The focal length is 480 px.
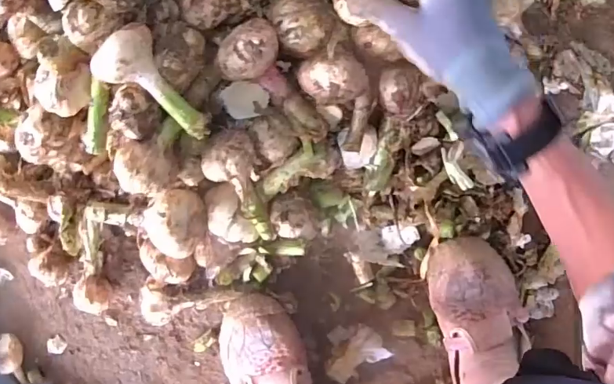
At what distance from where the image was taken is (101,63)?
33.3 cm

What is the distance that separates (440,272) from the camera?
0.477 meters

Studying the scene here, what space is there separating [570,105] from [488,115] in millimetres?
278

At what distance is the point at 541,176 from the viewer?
290 mm

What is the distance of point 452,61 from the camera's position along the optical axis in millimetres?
289

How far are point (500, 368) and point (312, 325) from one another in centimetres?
21.2

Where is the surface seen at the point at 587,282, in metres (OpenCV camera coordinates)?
(0.192, 0.063, 0.289)

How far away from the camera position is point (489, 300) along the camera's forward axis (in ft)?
1.530

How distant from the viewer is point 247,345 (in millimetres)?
496

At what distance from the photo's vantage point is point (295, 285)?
523 millimetres

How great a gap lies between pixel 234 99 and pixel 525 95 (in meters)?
0.239

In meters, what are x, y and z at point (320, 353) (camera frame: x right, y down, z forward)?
(0.013, 0.182, 0.525)

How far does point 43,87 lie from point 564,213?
414mm

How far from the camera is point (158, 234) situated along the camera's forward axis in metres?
0.428

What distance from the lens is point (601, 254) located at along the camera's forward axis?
0.273 m

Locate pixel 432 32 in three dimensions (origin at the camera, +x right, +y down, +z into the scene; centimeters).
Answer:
(8.0, -10.4, 29.3)
